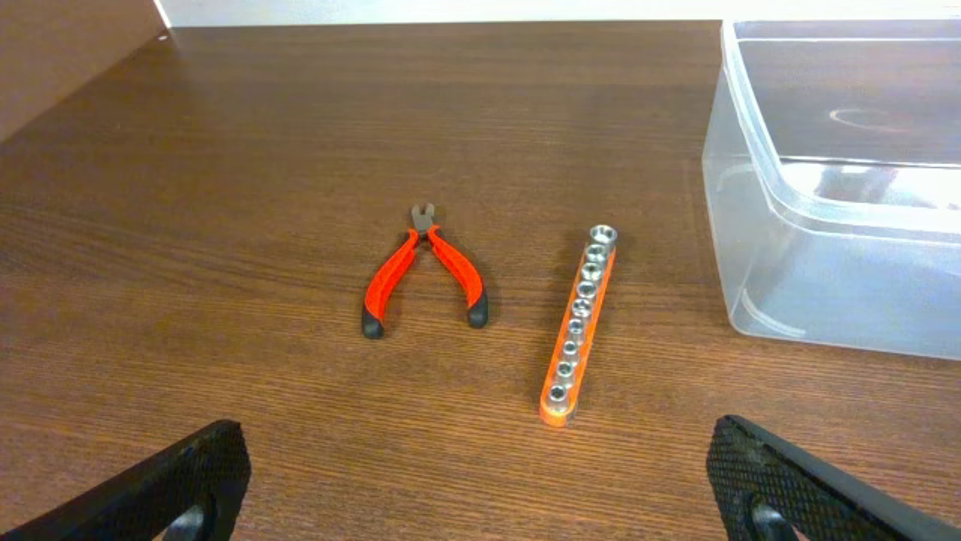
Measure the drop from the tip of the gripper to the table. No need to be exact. Roughly 13 cm.
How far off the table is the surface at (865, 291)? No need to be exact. Roughly 5 cm.
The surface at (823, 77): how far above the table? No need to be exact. Roughly 6 cm.
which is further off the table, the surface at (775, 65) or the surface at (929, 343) The surface at (775, 65).
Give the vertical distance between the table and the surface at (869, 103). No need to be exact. Roughly 5 cm.
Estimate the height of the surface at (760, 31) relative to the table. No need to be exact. Roughly 9 cm.
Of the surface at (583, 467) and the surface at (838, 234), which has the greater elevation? The surface at (838, 234).
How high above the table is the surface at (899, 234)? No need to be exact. Roughly 9 cm.
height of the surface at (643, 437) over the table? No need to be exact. Roughly 0 cm.
